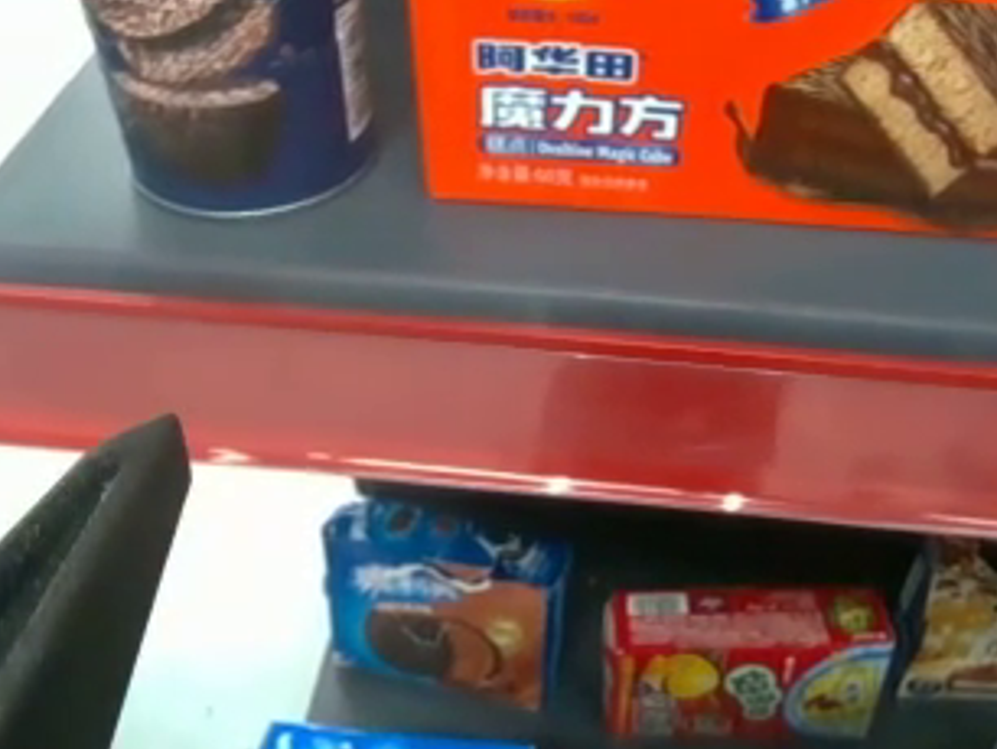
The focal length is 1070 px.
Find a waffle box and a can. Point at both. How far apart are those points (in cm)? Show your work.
Waffle box: pixel (881, 76), depth ≈ 22.9 cm
Can: pixel (223, 4), depth ≈ 22.9 cm
Gap in the image plane ≈ 14.3 cm
Depth gap = 22.9 − 22.9 = 0.0 cm
Total distance = √(gap in the image plane² + depth gap²) = √(14.3² + 0.0²) = 14.3 cm
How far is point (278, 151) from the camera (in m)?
0.258
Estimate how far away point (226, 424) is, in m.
0.262
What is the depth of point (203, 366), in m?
0.254
